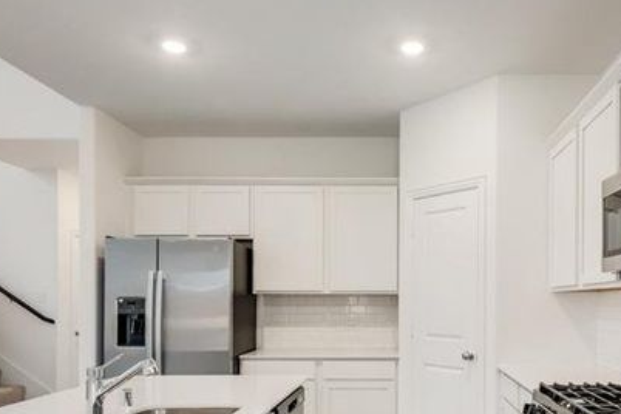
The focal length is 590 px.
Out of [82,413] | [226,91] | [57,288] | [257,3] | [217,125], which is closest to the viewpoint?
[82,413]

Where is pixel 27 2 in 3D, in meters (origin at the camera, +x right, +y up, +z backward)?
(-1.34, 0.96, -3.32)

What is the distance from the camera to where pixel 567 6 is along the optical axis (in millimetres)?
2883

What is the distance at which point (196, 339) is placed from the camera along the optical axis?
174 inches

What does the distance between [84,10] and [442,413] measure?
10.3 ft

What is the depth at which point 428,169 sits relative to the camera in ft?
13.9

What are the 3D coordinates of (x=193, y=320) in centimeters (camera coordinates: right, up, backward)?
(-83, -87, -446)

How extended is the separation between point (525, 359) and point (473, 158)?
1.37m

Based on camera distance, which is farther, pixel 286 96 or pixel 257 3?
pixel 286 96

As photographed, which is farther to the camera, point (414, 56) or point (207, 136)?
point (207, 136)

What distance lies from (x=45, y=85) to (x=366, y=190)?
95.9 inches

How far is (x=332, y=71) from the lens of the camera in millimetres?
3872

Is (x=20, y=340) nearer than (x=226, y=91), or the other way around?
(x=226, y=91)

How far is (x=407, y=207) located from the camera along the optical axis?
171 inches

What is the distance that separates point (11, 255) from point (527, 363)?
6071 mm

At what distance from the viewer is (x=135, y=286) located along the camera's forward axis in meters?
4.60

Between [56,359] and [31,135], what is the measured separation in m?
2.79

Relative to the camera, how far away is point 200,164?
18.0ft

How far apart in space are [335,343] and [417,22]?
109 inches

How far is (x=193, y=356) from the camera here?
4.41m

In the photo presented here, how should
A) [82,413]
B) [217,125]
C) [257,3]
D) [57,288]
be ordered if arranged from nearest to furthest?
1. [82,413]
2. [257,3]
3. [217,125]
4. [57,288]

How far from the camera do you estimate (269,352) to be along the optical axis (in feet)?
15.7

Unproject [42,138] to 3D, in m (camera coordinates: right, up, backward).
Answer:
(-2.04, 0.48, -5.13)
